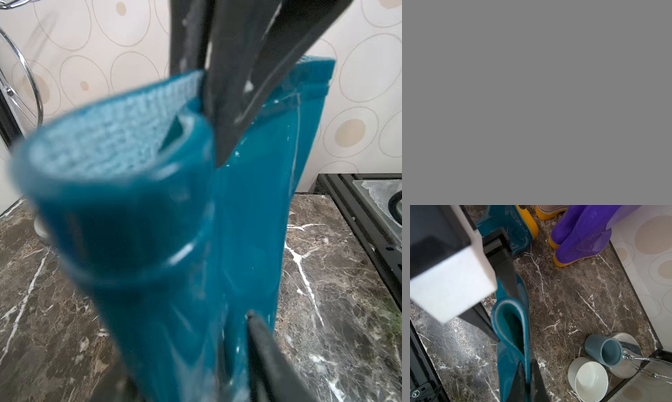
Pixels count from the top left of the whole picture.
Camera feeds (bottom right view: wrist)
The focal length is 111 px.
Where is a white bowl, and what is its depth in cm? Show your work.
Position in the image: (590, 379)
Endpoints: (573, 389), (604, 368)
Size in the image = sqrt((604 - 573)^2 + (389 - 368)^2) = 37 px
Real size: about 11.1 cm
Depth = focal length * real size / size in the image = 111 * 11.1 / 37 = 33.3 cm
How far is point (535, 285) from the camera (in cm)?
36.9
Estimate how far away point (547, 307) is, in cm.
37.0
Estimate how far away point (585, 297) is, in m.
0.398
